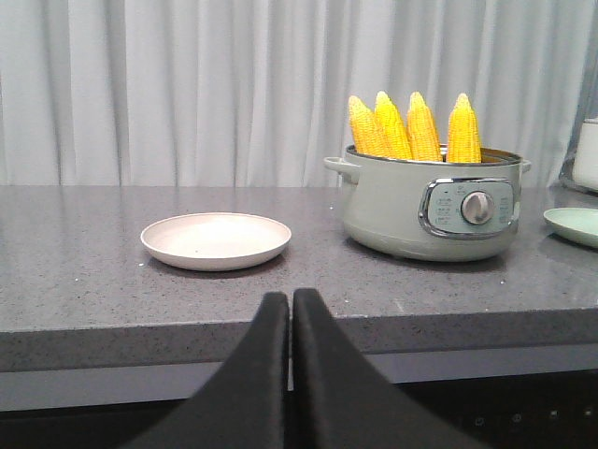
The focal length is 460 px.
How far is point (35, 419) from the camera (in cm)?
43.9
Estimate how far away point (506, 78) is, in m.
1.069
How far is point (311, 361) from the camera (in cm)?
8.2
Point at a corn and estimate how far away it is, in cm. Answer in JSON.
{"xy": [463, 149], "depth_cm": 65.0}
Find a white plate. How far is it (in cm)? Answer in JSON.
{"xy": [215, 240], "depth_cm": 64.5}
